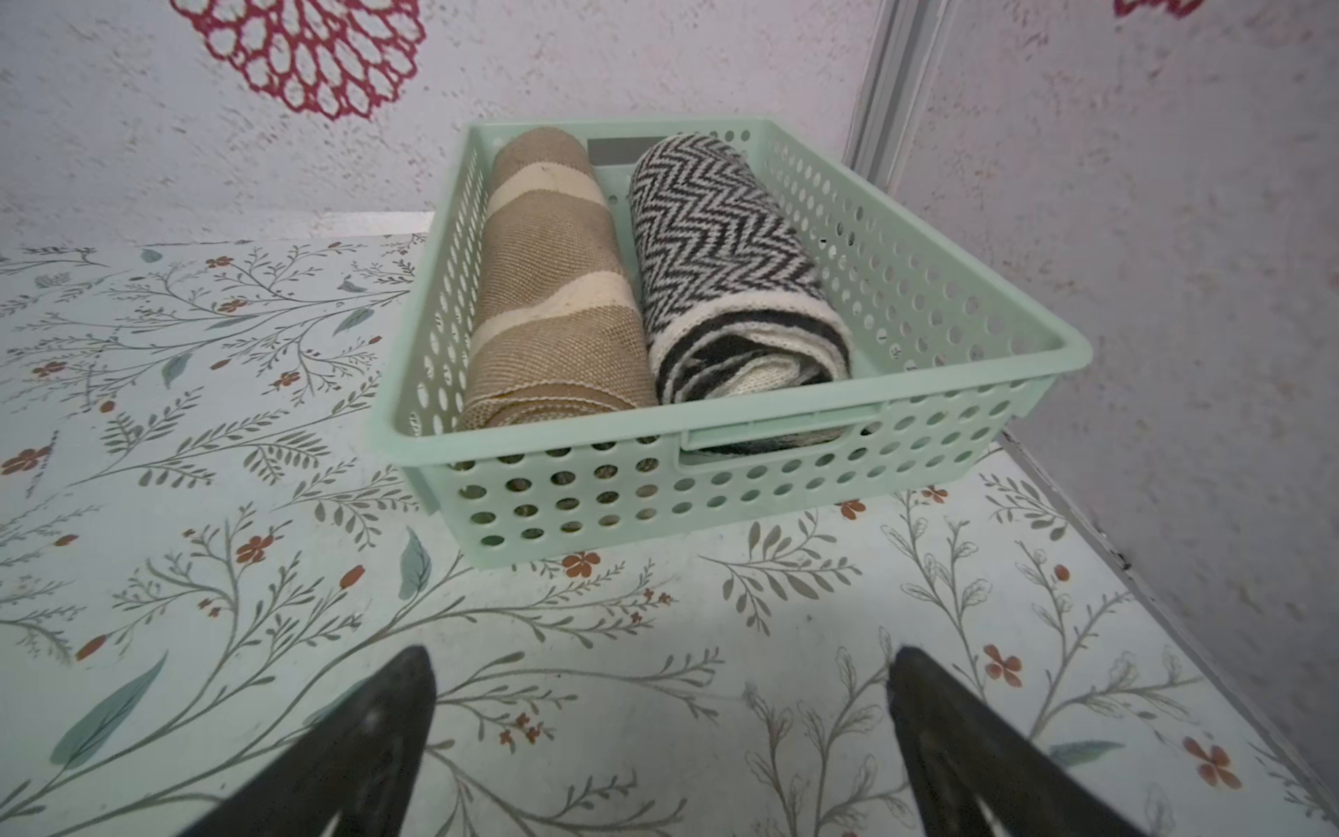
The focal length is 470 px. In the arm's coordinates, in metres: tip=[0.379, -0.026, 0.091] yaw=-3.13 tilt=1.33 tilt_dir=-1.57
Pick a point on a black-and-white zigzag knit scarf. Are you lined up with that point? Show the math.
Black-and-white zigzag knit scarf: at (746, 329)
Where the gripper would land if it went straight down: (663, 791)
Offset right in the picture ≈ 0.031 m
Offset up in the picture ≈ 0.122 m
Picture right, in the arm's axes = (cos(yaw), sin(yaw)) = (cos(-3.13), sin(-3.13)) = (-1.000, -0.012)
Picture up, in the arm's axes = (-sin(yaw), cos(yaw)) = (0.012, -1.000)
Move = offset right × picture right + offset up × picture up = 0.031 × (-1.000, -0.012) + 0.122 × (0.012, -1.000) = (-0.030, -0.122) m
New position = tip + move = (0.379, -0.026) + (-0.030, -0.122) = (0.349, -0.148) m
Distance to move = √((-0.030)² + (-0.122)²) = 0.126 m
Lined up (within 0.02 m)? 0.126 ≥ 0.02, so no
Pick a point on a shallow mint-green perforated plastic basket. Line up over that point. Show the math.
Shallow mint-green perforated plastic basket: at (560, 486)
Where the gripper would land if it went straight down: (663, 791)
Offset right in the picture ≈ -0.037 m
Offset up in the picture ≈ 0.069 m
Picture right, in the arm's axes = (cos(yaw), sin(yaw)) = (cos(-3.13), sin(-3.13)) = (-1.000, -0.012)
Picture up, in the arm's axes = (-sin(yaw), cos(yaw)) = (0.012, -1.000)
Move = offset right × picture right + offset up × picture up = -0.037 × (-1.000, -0.012) + 0.069 × (0.012, -1.000) = (0.038, -0.069) m
New position = tip + move = (0.379, -0.026) + (0.038, -0.069) = (0.417, -0.095) m
Distance to move = √(0.038² + (-0.069)²) = 0.079 m
Lined up before the move (within 0.02 m)? 0.079 ≥ 0.02, so no
